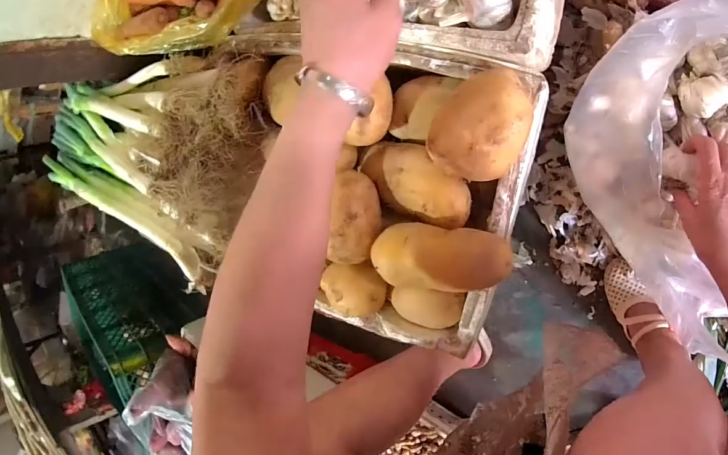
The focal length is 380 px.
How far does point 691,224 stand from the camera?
26.9 centimetres

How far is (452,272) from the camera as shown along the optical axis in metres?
0.325

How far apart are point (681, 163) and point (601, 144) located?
9.3 cm

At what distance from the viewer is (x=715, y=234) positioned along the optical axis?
0.778ft

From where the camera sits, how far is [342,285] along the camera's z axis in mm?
423

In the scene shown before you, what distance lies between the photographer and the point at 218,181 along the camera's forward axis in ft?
1.451

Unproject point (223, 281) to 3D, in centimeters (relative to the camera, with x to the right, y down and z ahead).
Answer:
(-9.8, 3.6, 24.8)

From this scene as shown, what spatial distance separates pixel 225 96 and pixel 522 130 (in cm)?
31.9

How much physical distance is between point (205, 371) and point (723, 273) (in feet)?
1.437

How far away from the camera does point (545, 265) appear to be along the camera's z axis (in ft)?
1.845

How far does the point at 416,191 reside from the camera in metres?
0.363

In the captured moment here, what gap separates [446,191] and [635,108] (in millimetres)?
215

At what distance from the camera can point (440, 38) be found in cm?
31.7

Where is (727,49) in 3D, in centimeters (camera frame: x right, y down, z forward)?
(32.9, -17.9, 20.1)

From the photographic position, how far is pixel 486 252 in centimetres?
31.6

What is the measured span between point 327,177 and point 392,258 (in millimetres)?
143

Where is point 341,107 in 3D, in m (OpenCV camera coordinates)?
(-0.016, -0.074, 0.228)
